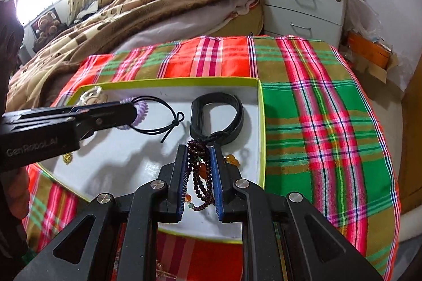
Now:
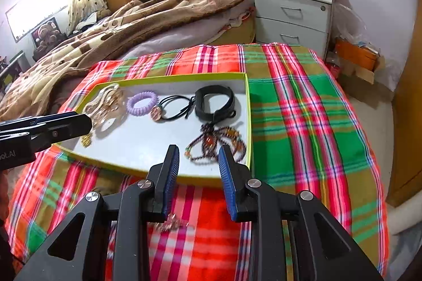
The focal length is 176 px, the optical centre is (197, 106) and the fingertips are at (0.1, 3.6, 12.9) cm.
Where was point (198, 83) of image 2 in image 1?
[197, 88]
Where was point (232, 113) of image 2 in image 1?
[240, 133]
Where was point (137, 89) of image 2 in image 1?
[125, 93]
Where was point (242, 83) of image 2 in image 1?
[253, 91]
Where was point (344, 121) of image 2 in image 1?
[373, 145]
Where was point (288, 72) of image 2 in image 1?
[309, 75]
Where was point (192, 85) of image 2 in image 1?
[188, 92]
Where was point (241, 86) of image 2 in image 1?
[251, 94]
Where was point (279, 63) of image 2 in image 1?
[297, 63]
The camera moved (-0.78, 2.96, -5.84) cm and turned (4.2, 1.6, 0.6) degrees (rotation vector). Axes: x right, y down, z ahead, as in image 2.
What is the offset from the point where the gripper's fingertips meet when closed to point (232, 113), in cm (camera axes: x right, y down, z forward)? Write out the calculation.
Match in image 1: (240, 133)
Lens distortion: small
With the camera's turn undone = (240, 133) rotated by (-4.2, -1.6, -0.6) degrees = (236, 146)
Disparity in y = 146 - 113 = 33 px
Pixels from centre = 146 - 106 = 40 px
Depth = (focal length * move down - pixels from centre * move ahead) / disparity = (176 * 2.96 - 40 * (-5.84)) / 33 = (520.96 - (-233.6)) / 33 = 754.56 / 33 = 22.9 cm
Right of the camera = (x - centre x) * depth / focal length = (232 - 197) * 22.9 / 176 = 4.6 cm
Down from the camera = (y - centre y) * depth / focal length = (113 - 106) * 22.9 / 176 = 0.9 cm
From the fingertips = (right, down, depth) - fingertips = (4.6, 0.9, 22.9) - (0.1, 3.6, 12.9) = (4.5, -2.7, 10.0) cm
Between the fingers? no
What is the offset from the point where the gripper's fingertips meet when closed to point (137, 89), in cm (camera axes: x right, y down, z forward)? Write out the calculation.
Match in image 1: (125, 93)
Lens distortion: too large to triangulate
Depth ~ 28.9 cm
Right of the camera ~ -10.3 cm
Down from the camera ~ -3.0 cm
From the fingertips = (right, down, depth) - fingertips = (-10.3, -3.0, 28.9) - (0.1, 3.6, 12.9) = (-10.4, -6.6, 16.0) cm
Between the fingers? no
